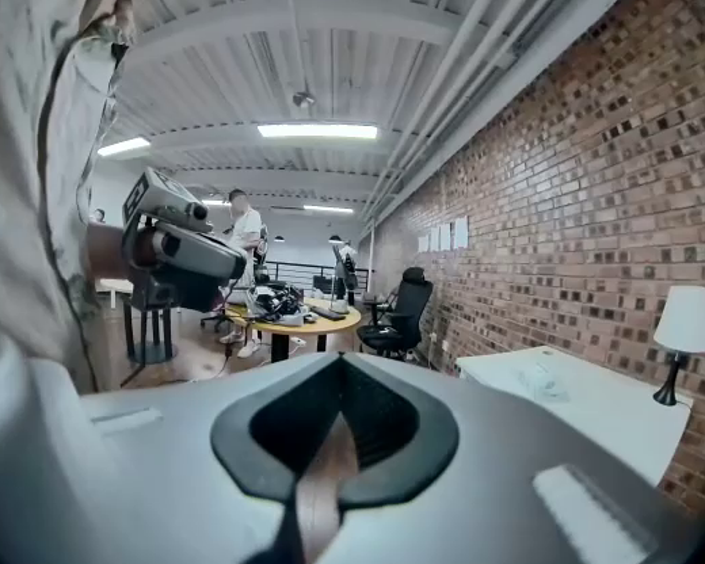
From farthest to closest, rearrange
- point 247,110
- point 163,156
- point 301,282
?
point 301,282 → point 163,156 → point 247,110

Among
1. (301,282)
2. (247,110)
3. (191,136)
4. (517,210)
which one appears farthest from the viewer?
(301,282)

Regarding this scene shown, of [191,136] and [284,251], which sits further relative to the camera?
[284,251]

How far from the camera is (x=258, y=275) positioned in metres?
2.207

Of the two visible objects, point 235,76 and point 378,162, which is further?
point 378,162

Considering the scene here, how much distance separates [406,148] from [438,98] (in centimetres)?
79.6

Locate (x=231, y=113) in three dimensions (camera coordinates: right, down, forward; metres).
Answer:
(-1.560, -2.129, 1.837)

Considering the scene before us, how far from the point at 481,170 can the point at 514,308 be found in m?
1.103

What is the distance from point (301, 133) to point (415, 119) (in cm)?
109.8

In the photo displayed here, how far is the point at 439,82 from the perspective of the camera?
102.7cm

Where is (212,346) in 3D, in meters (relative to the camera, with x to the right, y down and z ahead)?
(-1.611, 0.794, 2.076)

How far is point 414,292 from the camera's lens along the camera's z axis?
2.053m

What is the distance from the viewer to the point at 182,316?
2.710 metres

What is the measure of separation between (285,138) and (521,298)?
3.016m

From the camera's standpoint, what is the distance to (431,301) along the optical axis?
232.3 cm

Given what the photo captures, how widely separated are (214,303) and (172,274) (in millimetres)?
57

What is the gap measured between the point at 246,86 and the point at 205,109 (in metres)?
0.788

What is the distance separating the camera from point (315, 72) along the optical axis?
1334mm

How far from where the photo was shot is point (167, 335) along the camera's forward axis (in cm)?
156.3

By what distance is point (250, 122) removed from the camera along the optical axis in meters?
2.083

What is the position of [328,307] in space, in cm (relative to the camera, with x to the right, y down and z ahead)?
(-19.2, 20.7, 167.0)

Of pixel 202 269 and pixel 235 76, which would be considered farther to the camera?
pixel 235 76

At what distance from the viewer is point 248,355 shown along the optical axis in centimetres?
205.2
